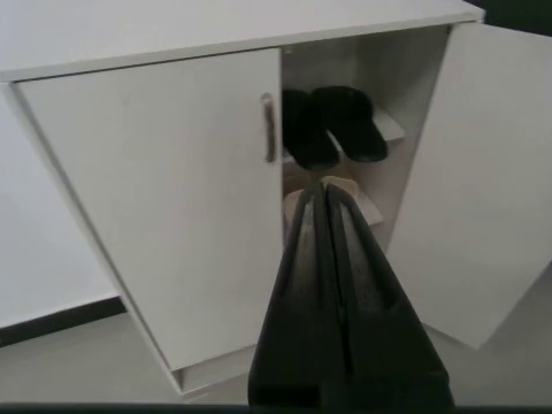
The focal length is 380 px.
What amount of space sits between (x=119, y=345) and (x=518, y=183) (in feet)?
2.919

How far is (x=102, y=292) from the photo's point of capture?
0.913 metres

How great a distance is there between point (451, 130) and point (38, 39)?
18.89 inches

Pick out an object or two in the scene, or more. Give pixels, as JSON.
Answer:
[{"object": "white slippers", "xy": [343, 184]}]

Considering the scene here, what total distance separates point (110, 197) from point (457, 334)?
69.9 centimetres

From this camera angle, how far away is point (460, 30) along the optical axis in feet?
1.401

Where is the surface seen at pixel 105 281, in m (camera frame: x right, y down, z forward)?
(-0.390, 0.170, 0.884)

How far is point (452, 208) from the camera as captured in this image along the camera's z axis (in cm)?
58.5

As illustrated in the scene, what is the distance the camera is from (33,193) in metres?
0.697

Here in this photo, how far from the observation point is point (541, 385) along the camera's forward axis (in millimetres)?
891

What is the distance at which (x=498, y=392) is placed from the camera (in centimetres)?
86.6

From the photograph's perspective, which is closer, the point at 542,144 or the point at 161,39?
the point at 161,39

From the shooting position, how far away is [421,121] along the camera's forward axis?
1.785ft

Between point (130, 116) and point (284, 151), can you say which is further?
point (284, 151)

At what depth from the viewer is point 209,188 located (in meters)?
0.459

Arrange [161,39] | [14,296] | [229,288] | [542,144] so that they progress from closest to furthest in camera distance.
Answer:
1. [161,39]
2. [542,144]
3. [229,288]
4. [14,296]

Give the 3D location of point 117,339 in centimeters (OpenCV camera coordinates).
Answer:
(-37.8, 31.8, 92.1)

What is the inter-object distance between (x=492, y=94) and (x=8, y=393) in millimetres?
1081
